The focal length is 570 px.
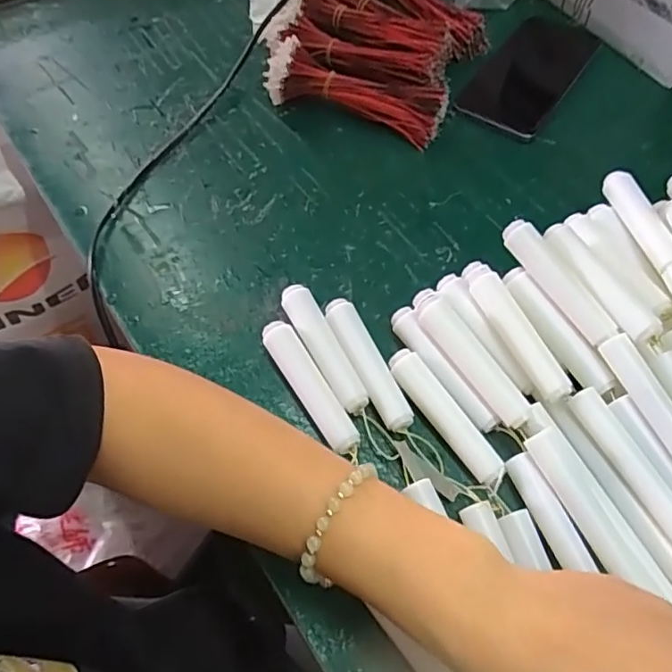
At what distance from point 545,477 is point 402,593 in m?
0.11

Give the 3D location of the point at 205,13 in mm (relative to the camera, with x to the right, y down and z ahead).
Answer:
(-124, -307, 555)

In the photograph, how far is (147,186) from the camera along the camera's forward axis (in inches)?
17.30

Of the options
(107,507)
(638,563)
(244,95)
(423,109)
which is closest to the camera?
(638,563)

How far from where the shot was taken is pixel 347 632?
0.28m

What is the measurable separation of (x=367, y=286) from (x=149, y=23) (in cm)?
36.0

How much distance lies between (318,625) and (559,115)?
1.361 feet

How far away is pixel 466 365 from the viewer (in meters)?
0.33

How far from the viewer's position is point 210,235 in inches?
16.33

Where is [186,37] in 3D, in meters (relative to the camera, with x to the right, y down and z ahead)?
(-0.136, -0.273, 0.532)

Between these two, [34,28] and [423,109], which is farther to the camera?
[34,28]

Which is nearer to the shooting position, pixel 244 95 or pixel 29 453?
pixel 29 453

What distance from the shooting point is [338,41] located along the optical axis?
1.574 feet

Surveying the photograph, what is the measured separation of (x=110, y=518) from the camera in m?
0.94

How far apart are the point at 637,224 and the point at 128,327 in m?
0.33

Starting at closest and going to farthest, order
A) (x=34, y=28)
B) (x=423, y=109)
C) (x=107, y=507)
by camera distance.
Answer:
1. (x=423, y=109)
2. (x=34, y=28)
3. (x=107, y=507)

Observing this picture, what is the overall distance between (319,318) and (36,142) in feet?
0.95

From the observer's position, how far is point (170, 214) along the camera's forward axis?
1.395 ft

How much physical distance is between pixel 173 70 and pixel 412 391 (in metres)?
0.36

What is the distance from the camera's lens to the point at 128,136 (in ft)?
1.55

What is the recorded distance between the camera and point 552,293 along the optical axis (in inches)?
13.01

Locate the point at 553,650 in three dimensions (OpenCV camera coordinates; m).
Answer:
(0.080, 0.115, 0.206)

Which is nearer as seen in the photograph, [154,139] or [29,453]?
[29,453]
